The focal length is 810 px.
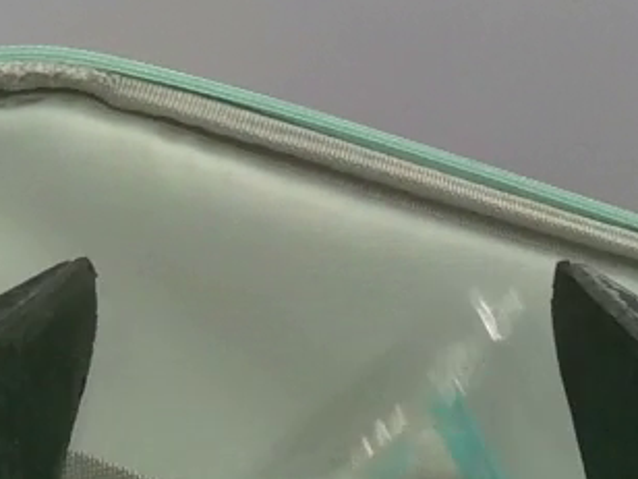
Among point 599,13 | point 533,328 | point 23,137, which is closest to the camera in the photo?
point 23,137

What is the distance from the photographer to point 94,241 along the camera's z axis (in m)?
0.165

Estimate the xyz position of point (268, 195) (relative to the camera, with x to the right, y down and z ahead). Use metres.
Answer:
(-0.011, -0.009, 0.171)

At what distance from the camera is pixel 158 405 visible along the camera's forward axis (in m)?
0.169

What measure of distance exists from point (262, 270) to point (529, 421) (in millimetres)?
72

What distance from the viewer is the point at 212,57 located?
61.4 cm

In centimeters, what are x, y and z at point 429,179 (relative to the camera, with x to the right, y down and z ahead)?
(2.5, -1.4, 18.0)

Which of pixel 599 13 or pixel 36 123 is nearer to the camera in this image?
pixel 36 123

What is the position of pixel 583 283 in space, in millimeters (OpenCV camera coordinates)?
(44, 7, 134)

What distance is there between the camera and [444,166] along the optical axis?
0.181 metres

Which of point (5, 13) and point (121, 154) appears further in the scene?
point (5, 13)

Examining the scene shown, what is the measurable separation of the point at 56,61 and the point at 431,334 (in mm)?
99

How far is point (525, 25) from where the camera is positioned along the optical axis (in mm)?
581

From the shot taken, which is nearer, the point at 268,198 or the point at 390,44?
the point at 268,198

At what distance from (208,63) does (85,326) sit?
0.489 metres

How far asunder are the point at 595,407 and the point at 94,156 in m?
0.104

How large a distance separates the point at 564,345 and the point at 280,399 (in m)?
0.063

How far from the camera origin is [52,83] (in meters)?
0.162

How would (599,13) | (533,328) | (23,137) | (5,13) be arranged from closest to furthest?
(23,137), (533,328), (599,13), (5,13)

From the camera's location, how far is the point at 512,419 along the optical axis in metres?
0.189

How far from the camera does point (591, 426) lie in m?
0.131

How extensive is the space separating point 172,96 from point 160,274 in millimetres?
36

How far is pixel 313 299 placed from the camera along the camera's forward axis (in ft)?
0.576
